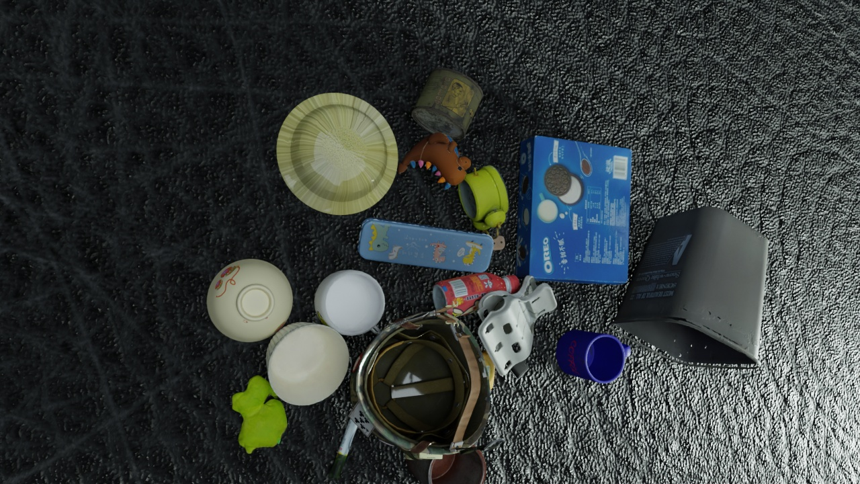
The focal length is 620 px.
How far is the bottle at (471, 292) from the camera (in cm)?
97.4
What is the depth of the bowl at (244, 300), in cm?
84.3
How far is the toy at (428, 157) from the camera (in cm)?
95.2
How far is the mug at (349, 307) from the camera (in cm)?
89.7
